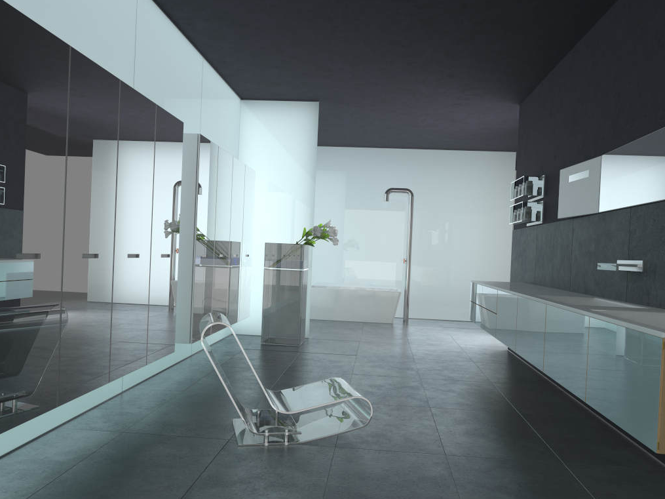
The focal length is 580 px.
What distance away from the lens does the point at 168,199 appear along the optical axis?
208 inches

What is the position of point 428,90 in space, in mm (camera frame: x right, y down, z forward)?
(1388, -2292, 8420)

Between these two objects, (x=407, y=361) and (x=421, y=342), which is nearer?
(x=407, y=361)

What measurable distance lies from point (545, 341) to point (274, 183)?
5.77 m

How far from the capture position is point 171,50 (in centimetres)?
630

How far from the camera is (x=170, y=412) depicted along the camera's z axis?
479cm

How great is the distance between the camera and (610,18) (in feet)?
18.0

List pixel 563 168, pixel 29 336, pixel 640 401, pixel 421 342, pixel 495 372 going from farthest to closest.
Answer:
1. pixel 421 342
2. pixel 495 372
3. pixel 563 168
4. pixel 29 336
5. pixel 640 401

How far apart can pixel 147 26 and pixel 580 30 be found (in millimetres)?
4365

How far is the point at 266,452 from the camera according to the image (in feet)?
12.9

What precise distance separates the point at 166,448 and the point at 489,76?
6114 millimetres

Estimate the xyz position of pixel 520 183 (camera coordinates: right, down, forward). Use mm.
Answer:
(2614, -919, 8094)

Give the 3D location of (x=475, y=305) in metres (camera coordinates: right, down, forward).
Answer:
(1.91, 0.75, 7.70)

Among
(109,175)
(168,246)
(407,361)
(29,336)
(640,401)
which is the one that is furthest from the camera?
(407,361)

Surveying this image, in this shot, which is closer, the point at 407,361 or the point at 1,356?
the point at 1,356

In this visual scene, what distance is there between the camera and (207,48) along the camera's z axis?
7100mm

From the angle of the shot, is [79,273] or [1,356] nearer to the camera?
[1,356]

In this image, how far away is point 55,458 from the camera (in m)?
3.68

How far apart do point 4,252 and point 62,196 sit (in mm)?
626

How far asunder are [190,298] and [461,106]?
5.48 m

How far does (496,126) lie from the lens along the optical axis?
10479 millimetres

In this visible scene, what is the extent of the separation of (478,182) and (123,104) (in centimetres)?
978

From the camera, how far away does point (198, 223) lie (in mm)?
6192
